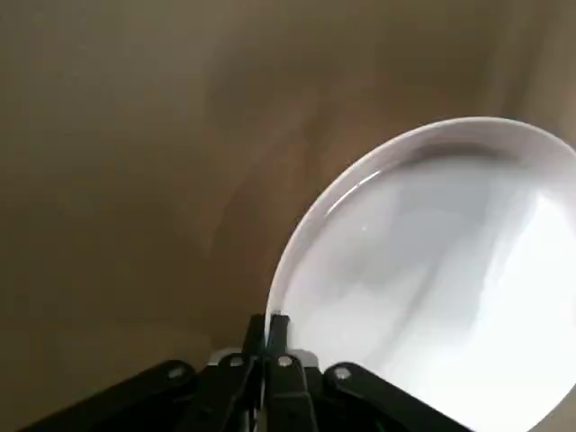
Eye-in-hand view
i need the depth for the plate at (431, 297)
Reply in plain English.
Along the camera's viewing axis, the plate at (431, 297) is 16.8 cm out.
i need the depth for the surface at (470, 246)
Reply in plain English.
Along the camera's viewing axis, the surface at (470, 246) is 16.5 cm out.
i need the depth for the surface at (427, 291)
Reply in plain English.
Along the camera's viewing axis, the surface at (427, 291) is 16.7 cm out.
i need the depth for the surface at (343, 37)
Reply in plain English.
Along the camera's viewing axis, the surface at (343, 37) is 13.7 cm out.
i need the depth for the surface at (85, 292)
Reply in plain English.
Along the camera's viewing axis, the surface at (85, 292) is 14.4 cm out.
i need the depth for the surface at (189, 285)
Reply in plain English.
Along the camera's viewing axis, the surface at (189, 285) is 15.3 cm out.
Of the surface at (499, 336) and the surface at (57, 43), which sits deeper in the scene? Reply in plain English.
When the surface at (499, 336) and the surface at (57, 43) are compared by camera distance, the farther is the surface at (499, 336).
Kindly provide the distance between the plate at (431, 297) and the surface at (343, 37). Reply in plain English.
From the plate at (431, 297) to the surface at (343, 37) it is 12.3 cm.
